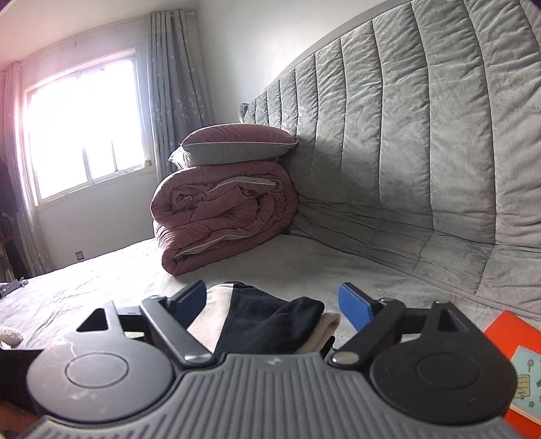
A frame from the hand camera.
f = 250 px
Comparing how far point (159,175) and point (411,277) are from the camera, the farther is point (159,175).
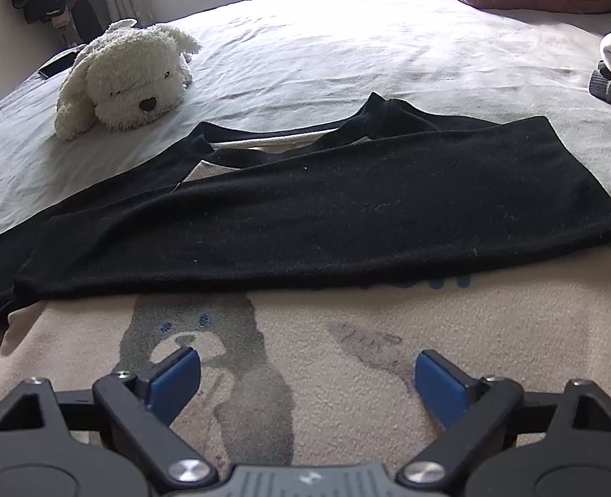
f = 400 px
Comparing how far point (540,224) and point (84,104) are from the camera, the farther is point (84,104).
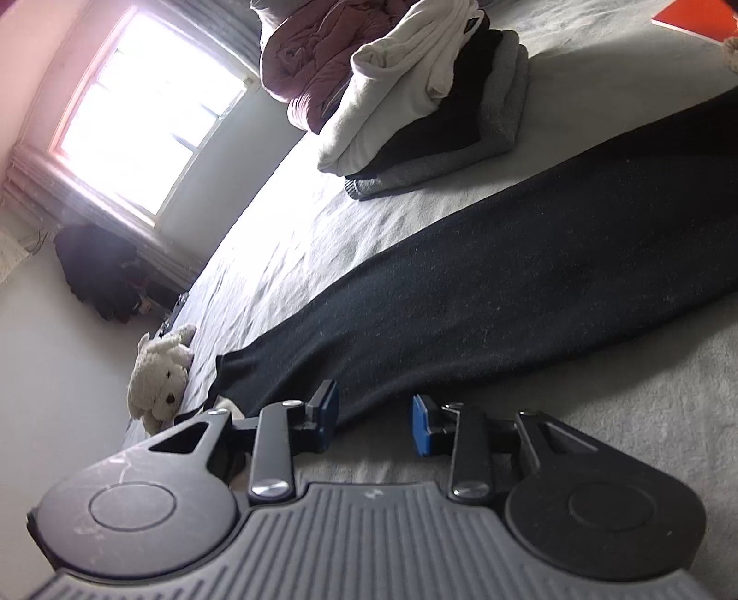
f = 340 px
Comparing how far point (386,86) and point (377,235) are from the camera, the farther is point (377,235).
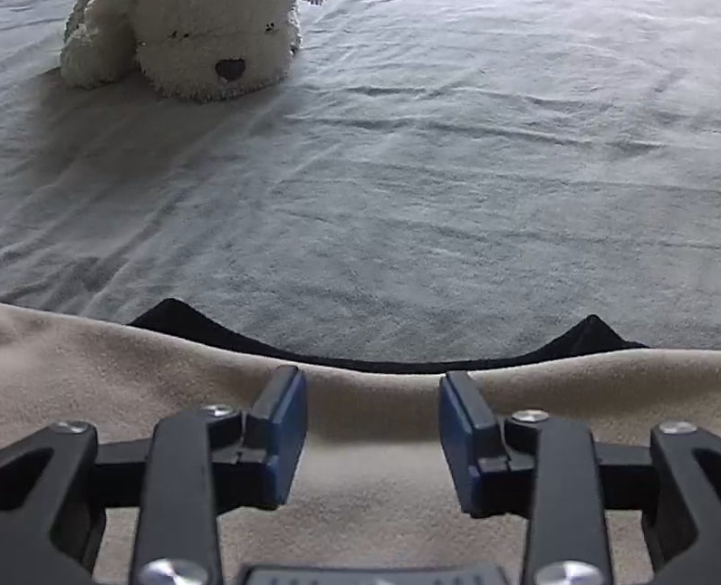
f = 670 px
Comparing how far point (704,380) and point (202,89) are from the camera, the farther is point (202,89).
